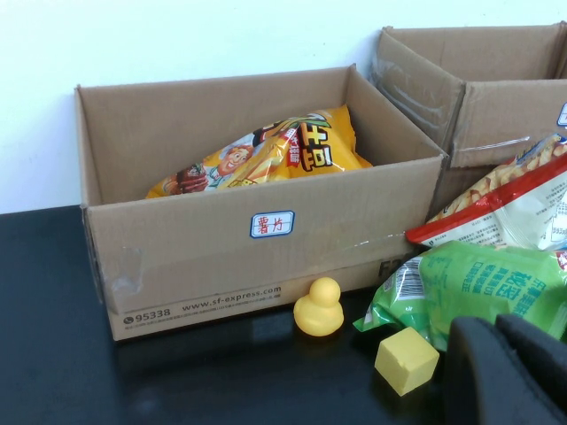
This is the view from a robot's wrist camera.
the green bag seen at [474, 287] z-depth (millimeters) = 433
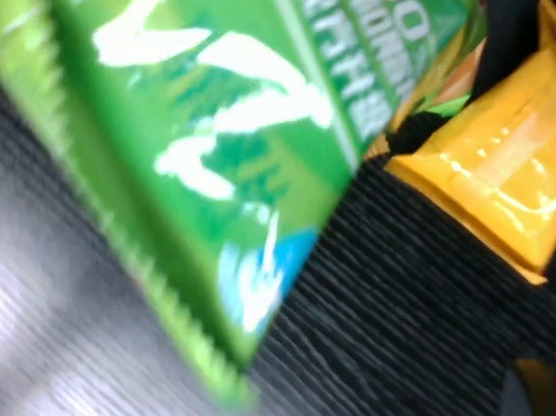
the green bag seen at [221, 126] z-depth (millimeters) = 100
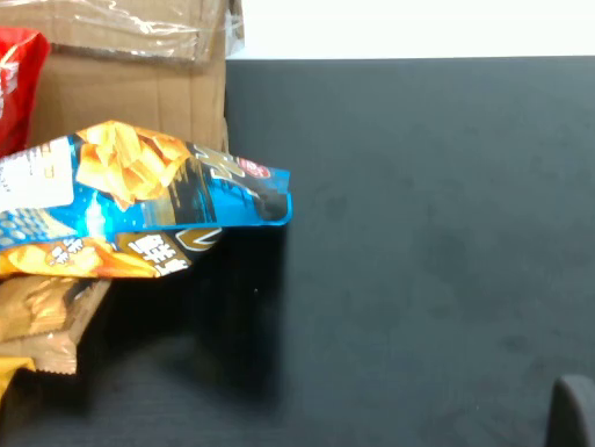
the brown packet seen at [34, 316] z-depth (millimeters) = 350
